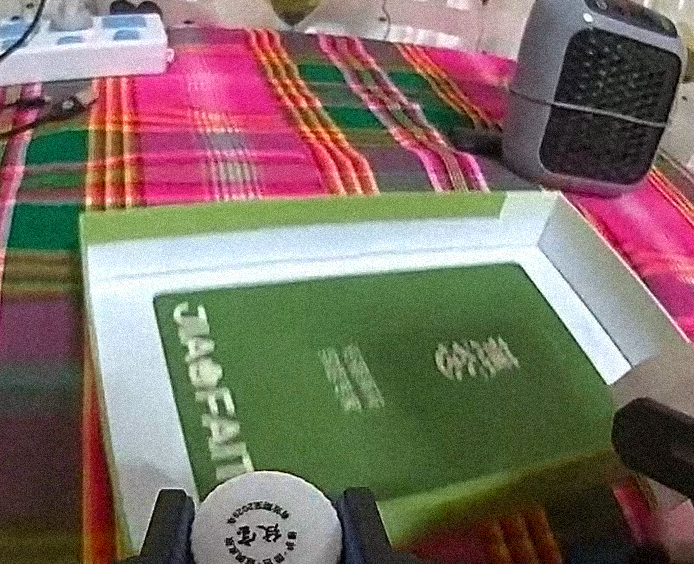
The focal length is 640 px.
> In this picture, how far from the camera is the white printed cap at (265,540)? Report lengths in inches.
4.0
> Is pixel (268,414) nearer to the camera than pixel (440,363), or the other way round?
pixel (268,414)
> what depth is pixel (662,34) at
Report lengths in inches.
13.6
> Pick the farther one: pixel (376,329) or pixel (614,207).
pixel (614,207)
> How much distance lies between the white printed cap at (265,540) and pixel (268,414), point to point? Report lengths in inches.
4.7
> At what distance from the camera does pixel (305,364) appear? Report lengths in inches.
9.6
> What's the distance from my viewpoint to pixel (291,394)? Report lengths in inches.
9.1
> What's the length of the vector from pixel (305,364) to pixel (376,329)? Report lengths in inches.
1.5
